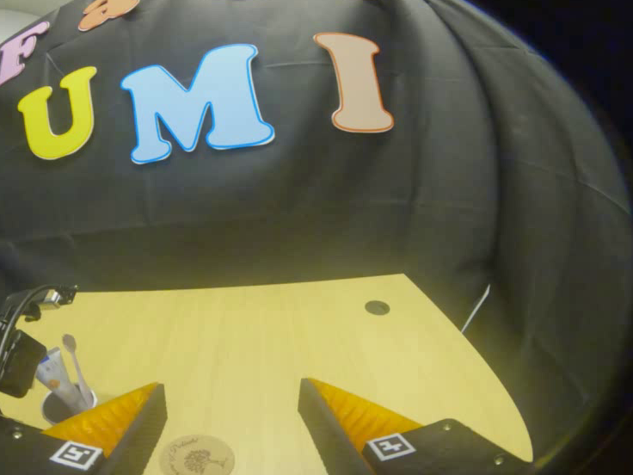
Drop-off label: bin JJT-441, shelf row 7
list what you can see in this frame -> I can see colorful letters on a black curtain, a wooden tabletop, a cup holding a toothbrush and a tube, a round tan coaster, a black disc on the table, and gripper fingers with orange pads.
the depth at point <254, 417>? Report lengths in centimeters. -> 28.7
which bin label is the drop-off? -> The drop-off bin is JJT-441.
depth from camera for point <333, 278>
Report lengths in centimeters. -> 73.4
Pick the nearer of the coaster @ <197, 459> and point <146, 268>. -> coaster @ <197, 459>
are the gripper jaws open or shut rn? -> The gripper jaws are open.
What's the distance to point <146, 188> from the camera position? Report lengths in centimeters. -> 58.9
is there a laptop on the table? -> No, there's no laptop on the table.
